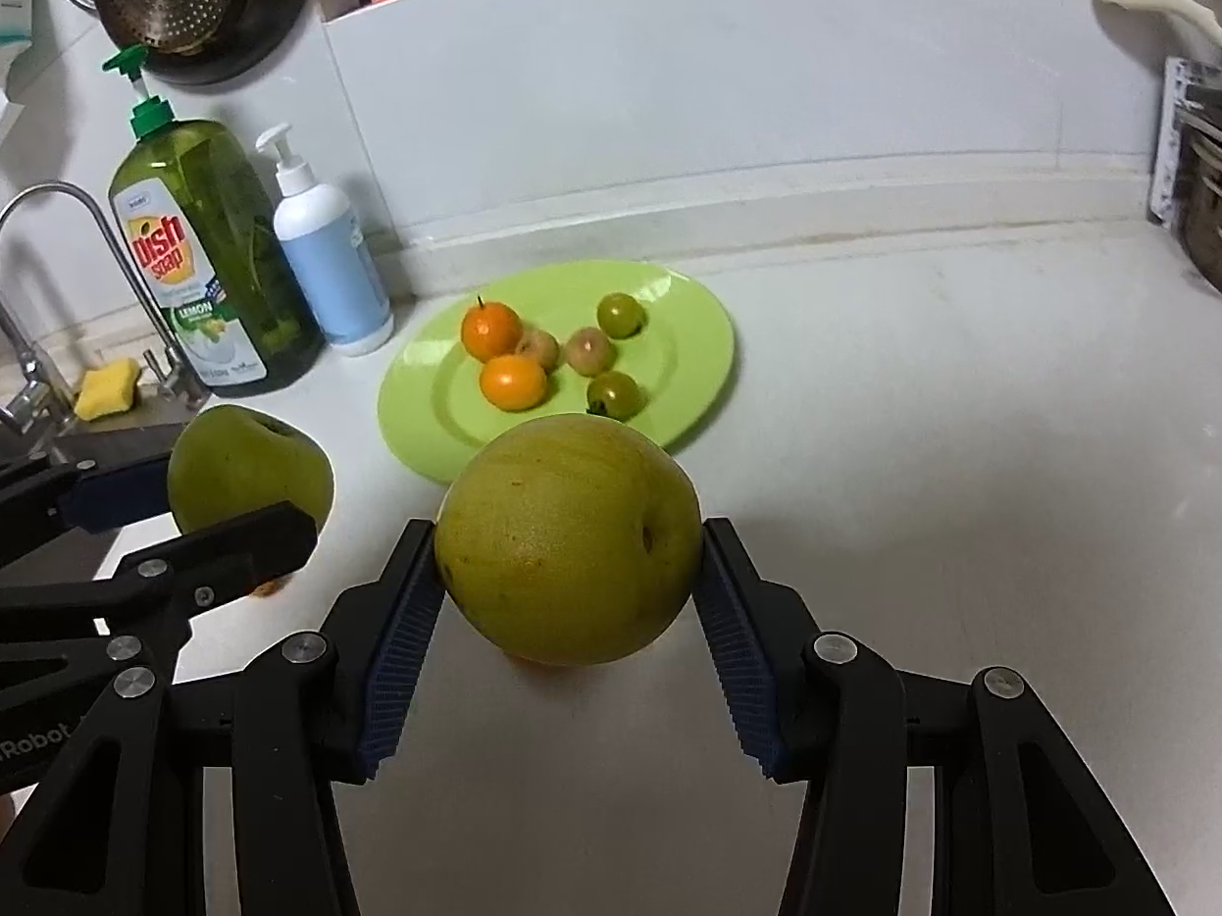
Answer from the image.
Operator: Checking: how far is the yellow pear @ [566, 537] from my camera right now?
Robot: Maybe 3.8 in.
Operator: Teleop here, how wide is the yellow pear @ [566, 537] so I can set the jaws?
Robot: 1.9 in
